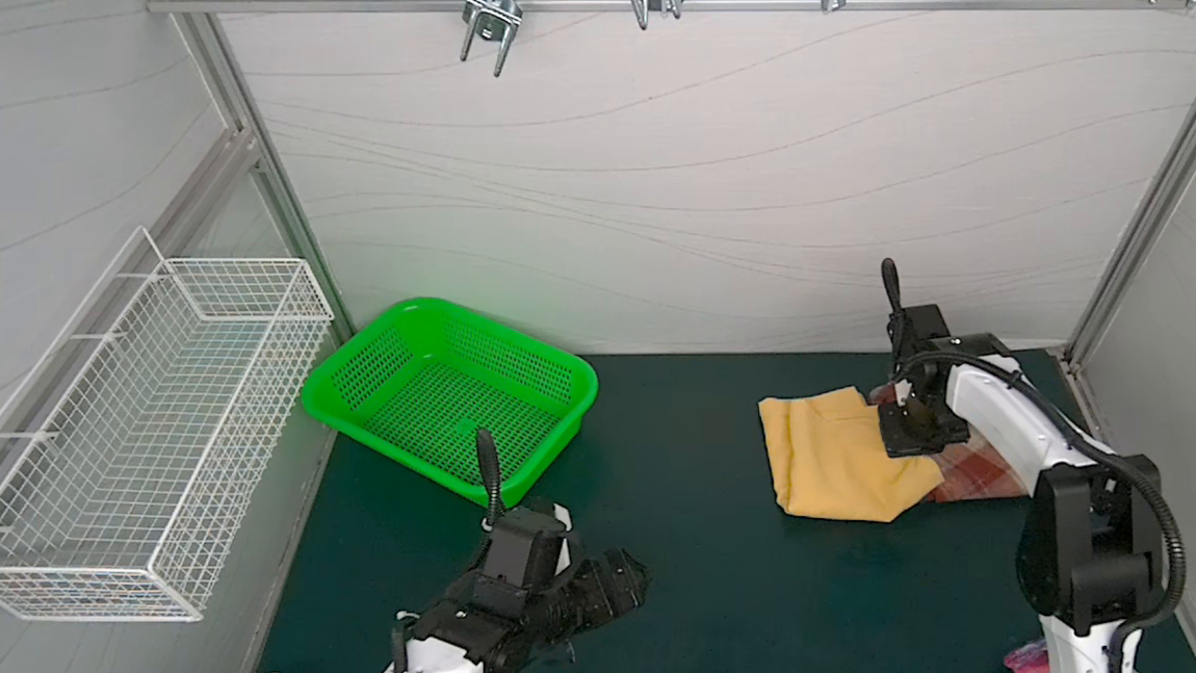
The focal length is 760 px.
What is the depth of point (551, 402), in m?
1.16
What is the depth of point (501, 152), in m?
0.99
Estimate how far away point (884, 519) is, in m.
1.04
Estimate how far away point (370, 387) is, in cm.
116.0
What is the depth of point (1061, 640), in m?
0.62
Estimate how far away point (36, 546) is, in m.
0.62
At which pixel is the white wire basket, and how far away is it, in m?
(97, 484), 0.683 m
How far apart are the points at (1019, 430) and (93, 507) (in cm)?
82.0
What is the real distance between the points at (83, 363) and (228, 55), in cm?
43.0
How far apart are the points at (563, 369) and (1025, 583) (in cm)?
70.3
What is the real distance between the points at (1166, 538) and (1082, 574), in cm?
9.4
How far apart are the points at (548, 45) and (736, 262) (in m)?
0.41
